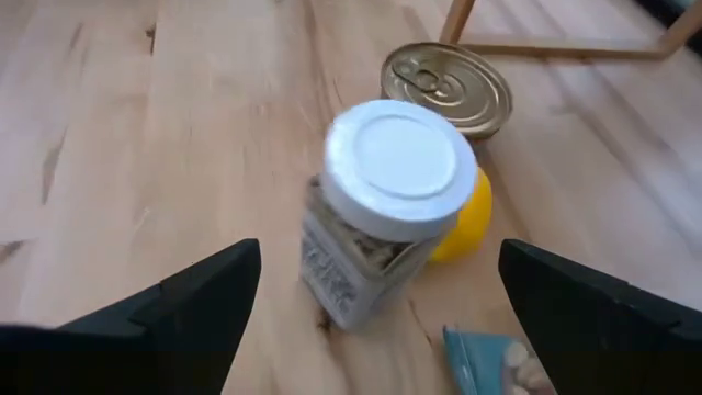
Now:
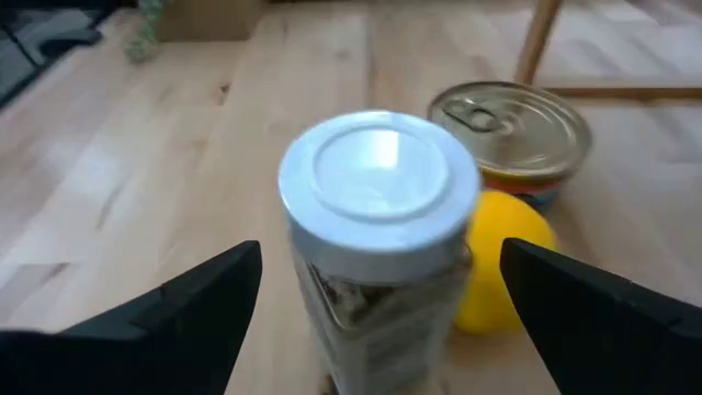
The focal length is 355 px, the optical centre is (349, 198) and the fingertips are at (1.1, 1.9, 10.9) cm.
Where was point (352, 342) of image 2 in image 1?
[375, 284]
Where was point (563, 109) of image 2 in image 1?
[491, 72]
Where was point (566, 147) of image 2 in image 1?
[493, 108]
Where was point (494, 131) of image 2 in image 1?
[436, 91]
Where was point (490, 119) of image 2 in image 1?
[433, 80]
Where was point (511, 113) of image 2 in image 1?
[450, 75]
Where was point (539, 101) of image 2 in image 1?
[472, 64]
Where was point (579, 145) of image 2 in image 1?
[502, 106]
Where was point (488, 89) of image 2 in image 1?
[430, 50]
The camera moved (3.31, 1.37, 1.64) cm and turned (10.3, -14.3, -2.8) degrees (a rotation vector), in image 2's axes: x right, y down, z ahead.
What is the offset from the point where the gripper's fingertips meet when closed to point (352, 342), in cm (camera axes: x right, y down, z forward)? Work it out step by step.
Same point in image 1: (375, 284)
Lens distortion: small
With the camera's turn undone = (375, 284) rotated by (-10.3, 14.3, 2.8) degrees = (466, 366)
Shift in x = 466 - 352 = 114 px
Pixels from centre = 466 - 349 = 117 px
Depth = (focal length · move right - pixels from centre · move ahead) / shift = (355 · 3.31 - 117 · 1.64) / 114 = (1175.05 - 191.88) / 114 = 983.17 / 114 = 8.6 cm
Right of the camera = (x - centre x) · depth / focal length = (352 - 349) · 8.6 / 355 = 0.1 cm
Down from the camera = (y - centre y) · depth / focal length = (342 - 198) · 8.6 / 355 = 3.5 cm
From the fingertips = (right, down, depth) - fingertips = (0.1, 3.5, 8.6) - (1.1, 1.9, 10.9) = (-1.0, 1.6, -2.3) cm
Would closing now pinch that exact spot? maybe
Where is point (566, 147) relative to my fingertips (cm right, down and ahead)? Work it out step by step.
Same point in image 1: (493, 108)
Lens distortion: small
With the camera's turn undone = (493, 108) rotated by (-10.3, 14.3, 2.8) degrees = (607, 176)
Shift in x = 607 - 566 = 41 px
Pixels from centre = 607 - 349 = 258 px
Depth = (focal length · move right - pixels from centre · move ahead) / shift = (355 · 3.31 - 258 · 1.64) / 41 = (1175.05 - 423.12) / 41 = 751.93 / 41 = 18.3 cm
Right of the camera = (x - centre x) · depth / focal length = (566 - 349) · 18.3 / 355 = 11.2 cm
Down from the camera = (y - centre y) · depth / focal length = (147 - 198) · 18.3 / 355 = -2.6 cm
From the fingertips = (right, down, depth) - fingertips = (11.2, -2.6, 18.3) - (1.1, 1.9, 10.9) = (10.1, -4.5, 7.4) cm
Would closing now pinch that exact spot? no
